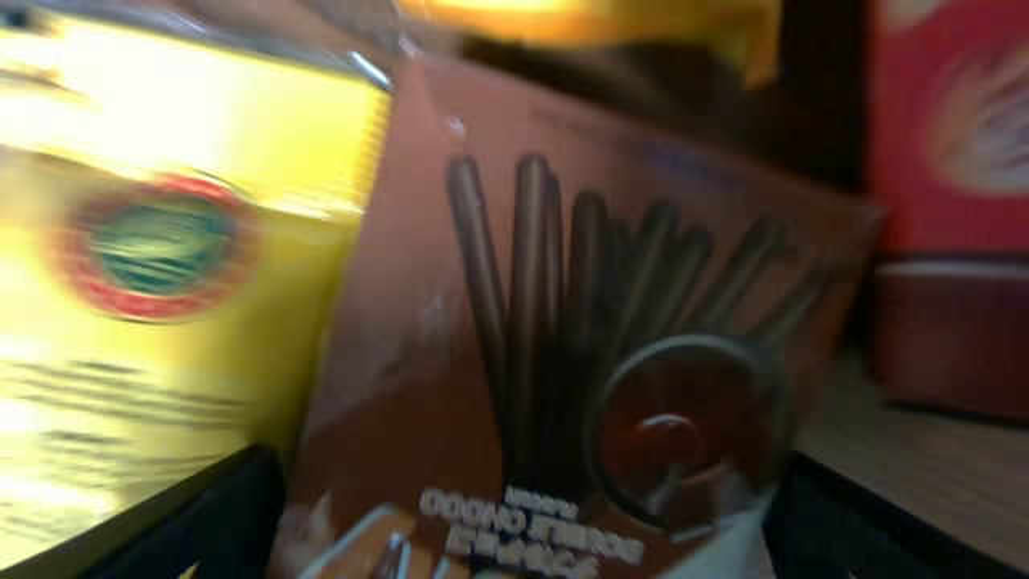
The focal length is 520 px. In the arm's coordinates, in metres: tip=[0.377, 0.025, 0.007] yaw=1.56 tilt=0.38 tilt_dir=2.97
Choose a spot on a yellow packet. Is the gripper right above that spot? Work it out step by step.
Yellow packet: at (190, 150)
Spot straight below the gripper: (513, 475)
Offset right in the picture ≈ -0.054 m
Offset up in the picture ≈ 0.056 m
Picture right, in the arm's axes = (cos(yaw), sin(yaw)) = (cos(1.56), sin(1.56)) = (0.011, 1.000)
Picture up, in the arm's axes = (-sin(yaw), cos(yaw)) = (-1.000, 0.011)
Move = offset right × picture right + offset up × picture up = -0.054 × (0.011, 1.000) + 0.056 × (-1.000, 0.011) = (-0.057, -0.053) m
Goal = tip + move = (0.377, 0.025) + (-0.057, -0.053) = (0.320, -0.028) m
Distance to move = √((-0.057)² + (-0.053)²) = 0.078 m
Lined up (within 0.02 m)? 0.078 ≥ 0.02, so no
